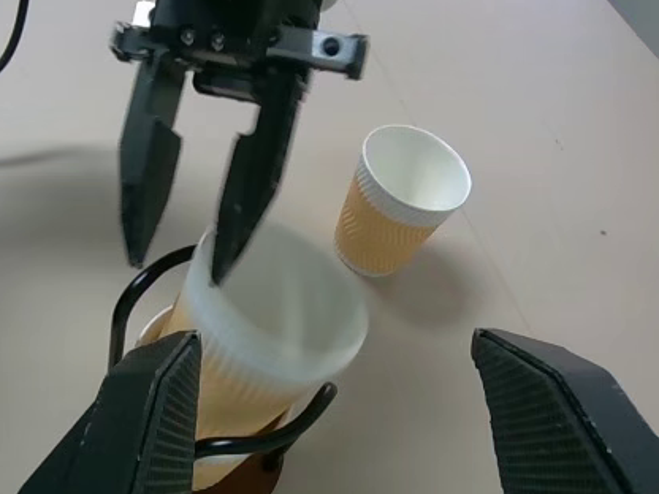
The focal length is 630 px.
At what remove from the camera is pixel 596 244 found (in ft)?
1.712

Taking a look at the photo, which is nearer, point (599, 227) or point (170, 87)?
point (170, 87)

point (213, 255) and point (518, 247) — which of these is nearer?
point (213, 255)

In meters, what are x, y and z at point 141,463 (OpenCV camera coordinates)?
(-0.020, 0.023, 0.064)

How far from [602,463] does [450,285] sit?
387 mm

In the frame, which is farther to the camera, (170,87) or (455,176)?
(455,176)

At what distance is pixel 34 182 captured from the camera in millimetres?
394

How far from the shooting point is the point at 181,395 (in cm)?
8.4

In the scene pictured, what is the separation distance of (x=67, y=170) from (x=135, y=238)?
8.61 inches

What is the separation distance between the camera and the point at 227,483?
1.034 feet

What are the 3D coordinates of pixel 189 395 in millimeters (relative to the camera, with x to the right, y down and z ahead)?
(-20, 22, 89)

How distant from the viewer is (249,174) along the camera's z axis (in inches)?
8.38

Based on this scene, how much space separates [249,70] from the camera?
215 millimetres

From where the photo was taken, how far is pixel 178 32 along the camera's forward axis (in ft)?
0.681

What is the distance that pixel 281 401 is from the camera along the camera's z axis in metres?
0.223

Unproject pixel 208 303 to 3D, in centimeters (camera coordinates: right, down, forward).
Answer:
(-4.0, 1.9, 20.5)

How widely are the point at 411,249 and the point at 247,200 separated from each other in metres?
0.218

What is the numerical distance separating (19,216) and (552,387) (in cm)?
37.3

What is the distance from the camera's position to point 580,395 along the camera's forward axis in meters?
0.077

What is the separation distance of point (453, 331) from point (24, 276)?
277 mm

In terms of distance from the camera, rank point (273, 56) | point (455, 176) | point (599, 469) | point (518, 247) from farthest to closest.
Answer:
point (518, 247), point (455, 176), point (273, 56), point (599, 469)

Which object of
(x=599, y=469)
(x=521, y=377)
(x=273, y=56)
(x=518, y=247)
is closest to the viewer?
(x=599, y=469)

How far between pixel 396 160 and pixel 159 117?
0.228m
